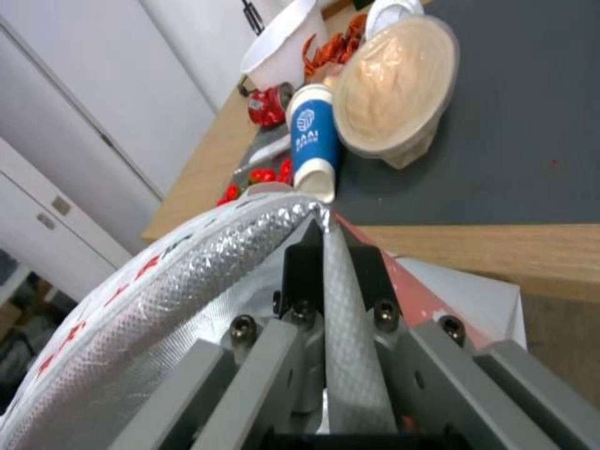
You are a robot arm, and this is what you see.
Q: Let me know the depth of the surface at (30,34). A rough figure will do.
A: 97cm
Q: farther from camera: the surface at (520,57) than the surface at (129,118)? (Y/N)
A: N
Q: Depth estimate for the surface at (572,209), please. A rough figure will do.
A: 23cm
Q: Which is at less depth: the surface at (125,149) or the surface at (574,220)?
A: the surface at (574,220)
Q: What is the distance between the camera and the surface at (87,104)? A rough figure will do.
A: 105cm
